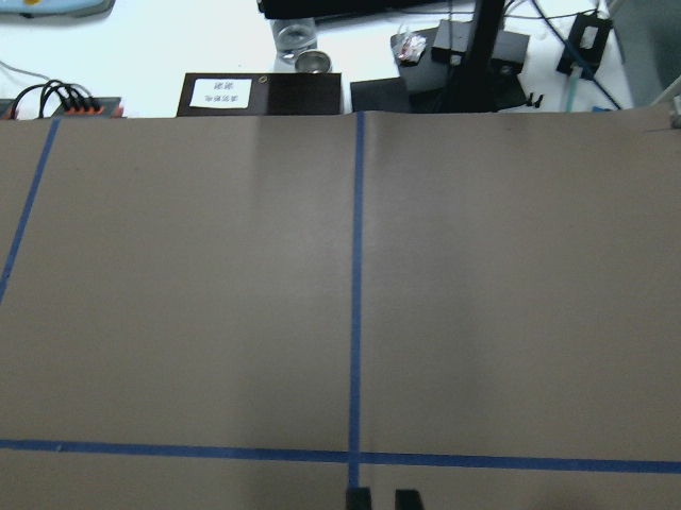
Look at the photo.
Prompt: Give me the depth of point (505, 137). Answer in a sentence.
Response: The scene depth at point (505, 137) is 59.8 centimetres.

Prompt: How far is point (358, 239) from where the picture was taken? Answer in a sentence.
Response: In this image, the depth of point (358, 239) is roughly 55.4 centimetres.

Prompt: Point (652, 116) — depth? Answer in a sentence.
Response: The picture puts point (652, 116) at a depth of 59.9 centimetres.

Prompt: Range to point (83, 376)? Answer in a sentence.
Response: The z-distance from the camera to point (83, 376) is 50.7 centimetres.

